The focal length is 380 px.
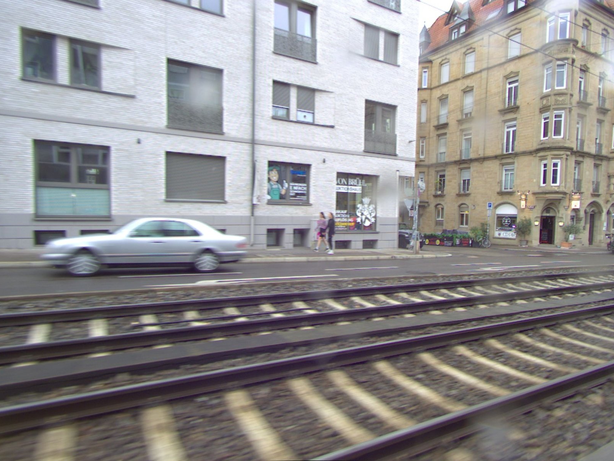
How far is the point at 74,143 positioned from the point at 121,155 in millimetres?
1486

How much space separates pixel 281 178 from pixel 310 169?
1.46m

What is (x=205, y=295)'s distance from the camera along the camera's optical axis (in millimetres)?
6837

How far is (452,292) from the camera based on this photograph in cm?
854

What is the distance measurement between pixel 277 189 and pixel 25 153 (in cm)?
908

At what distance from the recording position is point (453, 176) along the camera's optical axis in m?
36.2

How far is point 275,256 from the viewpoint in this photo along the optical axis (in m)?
14.1

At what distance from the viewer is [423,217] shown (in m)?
39.6

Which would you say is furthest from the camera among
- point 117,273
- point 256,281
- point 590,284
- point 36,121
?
point 36,121

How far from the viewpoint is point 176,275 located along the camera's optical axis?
9640mm

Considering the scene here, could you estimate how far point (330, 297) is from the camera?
7388 millimetres

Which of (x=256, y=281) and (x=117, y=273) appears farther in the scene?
(x=117, y=273)

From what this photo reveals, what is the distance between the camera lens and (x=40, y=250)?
1193cm

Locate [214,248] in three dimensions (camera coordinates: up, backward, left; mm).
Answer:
(-461, -10252, 2500)

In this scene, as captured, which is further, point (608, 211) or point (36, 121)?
point (608, 211)

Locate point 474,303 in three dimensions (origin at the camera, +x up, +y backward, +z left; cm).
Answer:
(-136, -725, -325)

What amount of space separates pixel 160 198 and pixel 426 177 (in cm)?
3074

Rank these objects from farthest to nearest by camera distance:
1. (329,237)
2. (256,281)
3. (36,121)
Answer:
(329,237) → (36,121) → (256,281)

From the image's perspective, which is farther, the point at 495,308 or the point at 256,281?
the point at 256,281

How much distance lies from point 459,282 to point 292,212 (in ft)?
30.4

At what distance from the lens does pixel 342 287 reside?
25.3ft

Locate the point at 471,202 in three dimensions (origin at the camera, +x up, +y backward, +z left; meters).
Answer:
(2.48, -34.49, -15.08)

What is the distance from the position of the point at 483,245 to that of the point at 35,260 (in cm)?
2692
